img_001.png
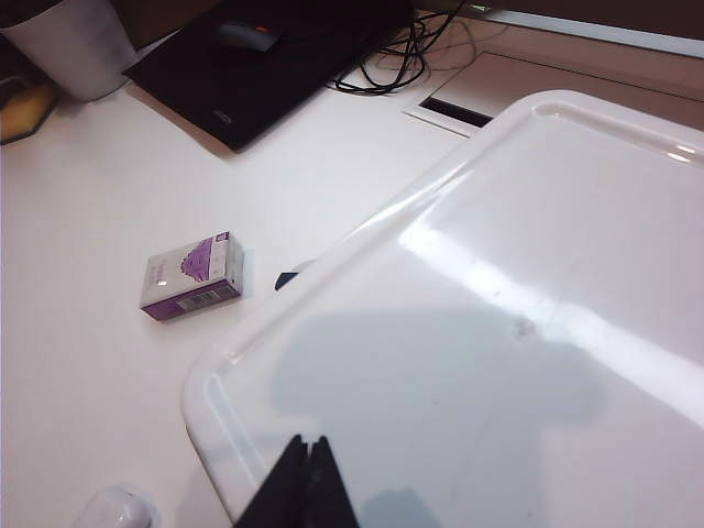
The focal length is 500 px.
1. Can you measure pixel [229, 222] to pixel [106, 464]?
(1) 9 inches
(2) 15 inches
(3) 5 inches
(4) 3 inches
(1) 9 inches
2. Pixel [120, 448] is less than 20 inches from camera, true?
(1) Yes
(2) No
(1) Yes
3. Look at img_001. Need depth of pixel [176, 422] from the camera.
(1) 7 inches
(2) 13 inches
(2) 13 inches
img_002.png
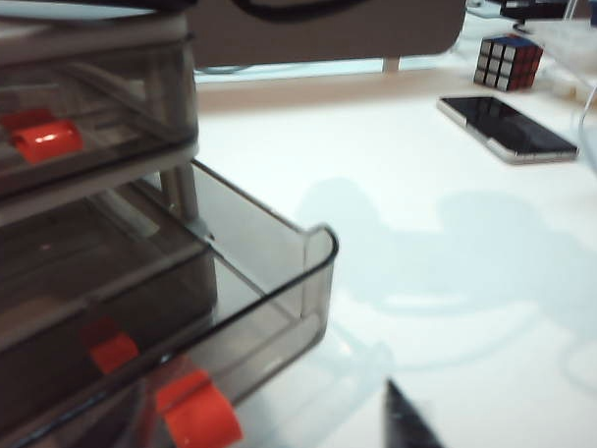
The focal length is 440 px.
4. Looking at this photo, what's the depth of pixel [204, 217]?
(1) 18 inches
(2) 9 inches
(2) 9 inches
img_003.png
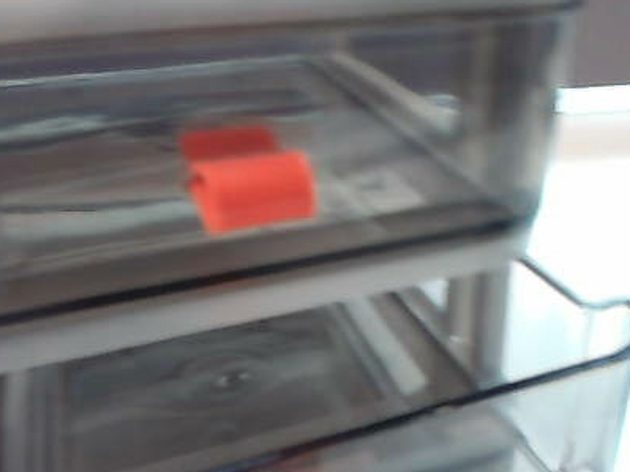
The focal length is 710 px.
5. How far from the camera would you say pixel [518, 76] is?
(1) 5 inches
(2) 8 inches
(1) 5 inches
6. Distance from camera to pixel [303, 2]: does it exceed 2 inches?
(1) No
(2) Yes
(2) Yes
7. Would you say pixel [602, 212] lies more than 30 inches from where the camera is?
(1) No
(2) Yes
(1) No
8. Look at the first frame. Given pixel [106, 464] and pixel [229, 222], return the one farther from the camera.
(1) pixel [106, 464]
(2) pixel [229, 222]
(2) pixel [229, 222]
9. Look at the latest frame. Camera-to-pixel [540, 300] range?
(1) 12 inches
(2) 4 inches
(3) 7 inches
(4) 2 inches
(1) 12 inches
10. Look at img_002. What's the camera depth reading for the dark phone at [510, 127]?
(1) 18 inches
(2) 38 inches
(1) 18 inches
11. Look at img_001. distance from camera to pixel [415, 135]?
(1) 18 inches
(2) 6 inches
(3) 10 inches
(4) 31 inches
(1) 18 inches
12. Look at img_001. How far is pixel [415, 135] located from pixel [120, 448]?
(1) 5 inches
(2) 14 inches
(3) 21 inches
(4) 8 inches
(2) 14 inches
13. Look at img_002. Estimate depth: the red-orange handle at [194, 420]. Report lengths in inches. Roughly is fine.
5 inches
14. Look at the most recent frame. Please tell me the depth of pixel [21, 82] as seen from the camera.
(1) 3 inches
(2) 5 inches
(2) 5 inches
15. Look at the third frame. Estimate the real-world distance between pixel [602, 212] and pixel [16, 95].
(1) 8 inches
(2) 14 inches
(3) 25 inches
(2) 14 inches
